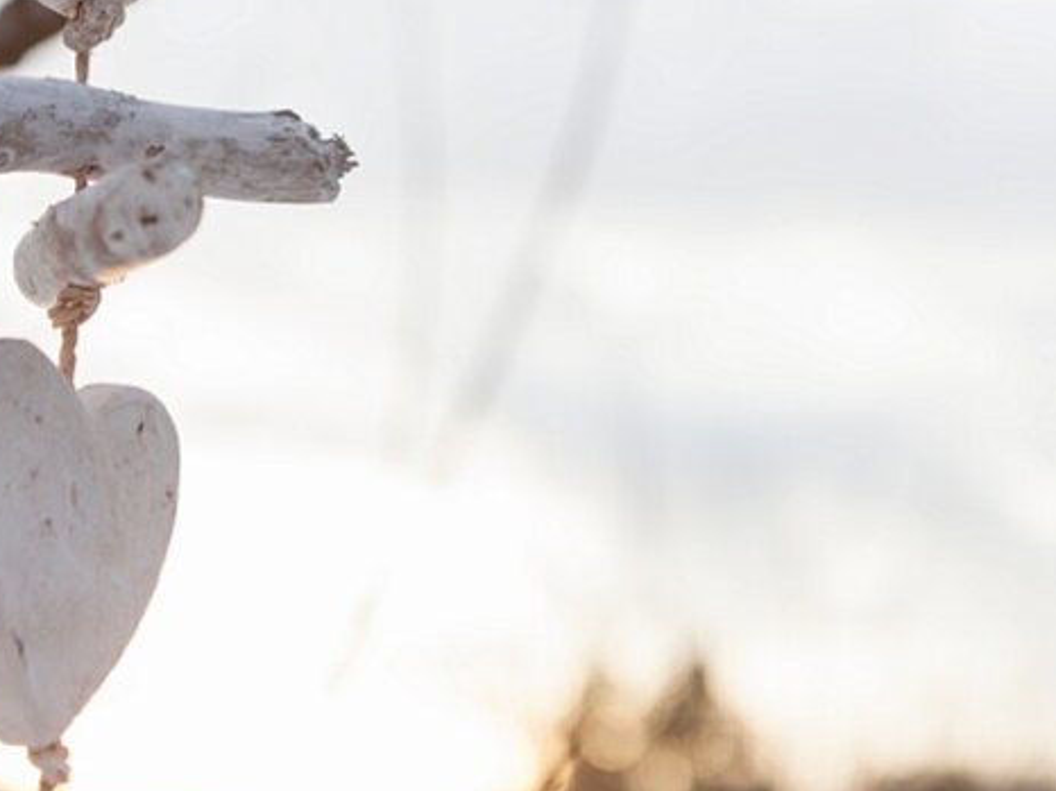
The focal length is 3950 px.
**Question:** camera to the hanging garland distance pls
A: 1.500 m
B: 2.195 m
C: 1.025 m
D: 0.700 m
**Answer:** D

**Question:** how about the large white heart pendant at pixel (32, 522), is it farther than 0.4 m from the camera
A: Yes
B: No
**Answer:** A

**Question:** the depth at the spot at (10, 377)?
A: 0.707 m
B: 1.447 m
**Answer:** A

